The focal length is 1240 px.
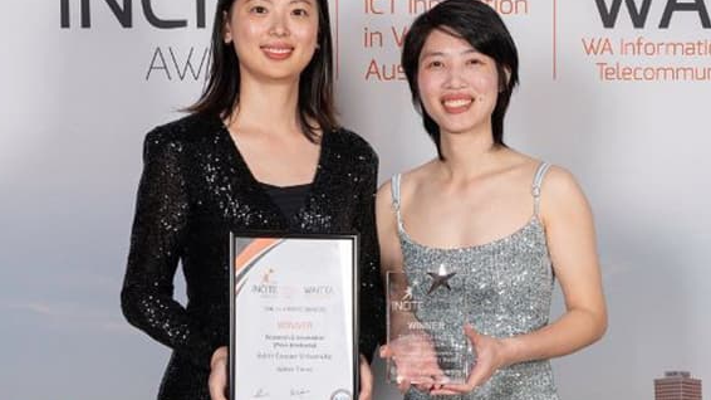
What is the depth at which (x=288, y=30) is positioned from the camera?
2004 mm

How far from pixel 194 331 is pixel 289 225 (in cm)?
22

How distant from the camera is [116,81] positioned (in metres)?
2.96

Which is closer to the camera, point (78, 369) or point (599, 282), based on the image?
point (599, 282)

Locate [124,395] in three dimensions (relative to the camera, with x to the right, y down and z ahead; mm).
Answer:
(-554, 469, 2984)

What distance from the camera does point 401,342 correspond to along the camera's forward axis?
5.90 feet

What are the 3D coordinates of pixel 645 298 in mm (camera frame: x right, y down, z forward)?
(703, 240, 3020)

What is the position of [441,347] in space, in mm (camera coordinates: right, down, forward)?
(125, 214, 1802)

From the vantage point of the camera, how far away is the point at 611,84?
119 inches

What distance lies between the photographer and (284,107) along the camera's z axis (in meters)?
2.06

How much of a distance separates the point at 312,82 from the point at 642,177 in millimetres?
1180

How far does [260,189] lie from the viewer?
191cm

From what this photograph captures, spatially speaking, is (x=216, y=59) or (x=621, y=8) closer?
(x=216, y=59)

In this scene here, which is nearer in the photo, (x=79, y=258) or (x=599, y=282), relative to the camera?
(x=599, y=282)

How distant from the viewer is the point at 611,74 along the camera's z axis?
3.02 m

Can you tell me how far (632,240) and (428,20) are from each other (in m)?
1.17

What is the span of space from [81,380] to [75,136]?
0.58m

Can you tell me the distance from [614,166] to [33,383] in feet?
4.89

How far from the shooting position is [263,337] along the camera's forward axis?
1.74 m

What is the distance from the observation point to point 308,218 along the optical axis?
1915 mm

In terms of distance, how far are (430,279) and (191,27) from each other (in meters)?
1.26
